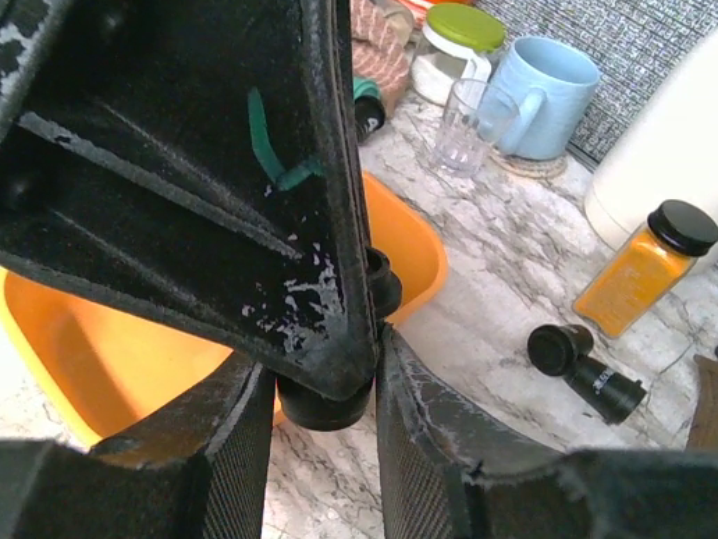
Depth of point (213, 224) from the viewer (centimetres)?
9.2
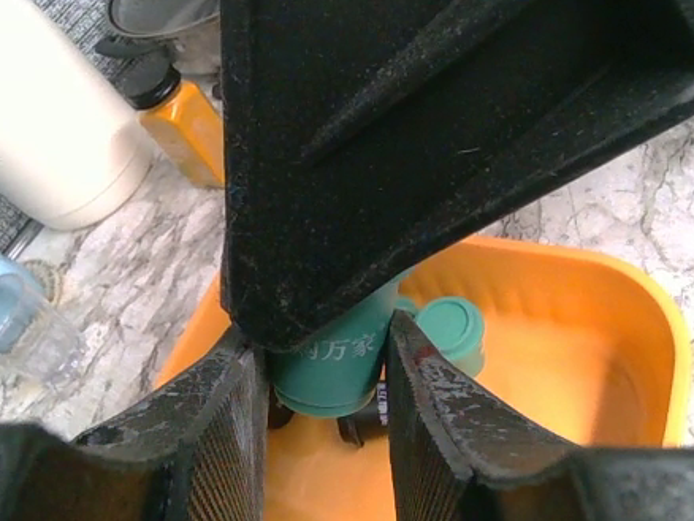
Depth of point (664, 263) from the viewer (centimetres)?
33.3
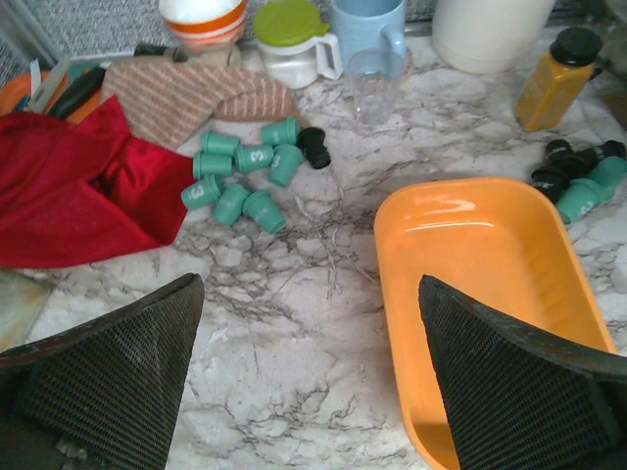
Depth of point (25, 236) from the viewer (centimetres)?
38.9
